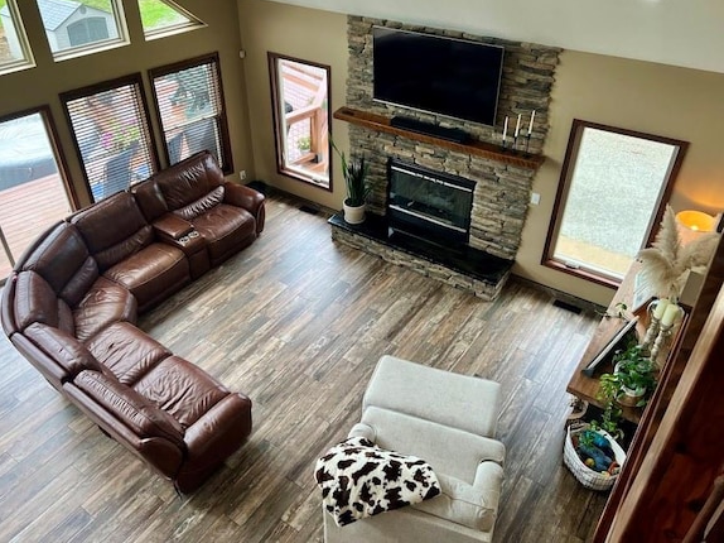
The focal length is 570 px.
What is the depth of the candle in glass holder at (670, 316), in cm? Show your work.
Edges: (675, 304), (665, 329)
Real size ~ 18.5 cm
Size in the image = sqrt((675 - 665)**2 + (329 - 304)**2) = 27 px
Depth = focal length * real size / size in the image = 570 * 18.5 / 27 = 390.6 cm
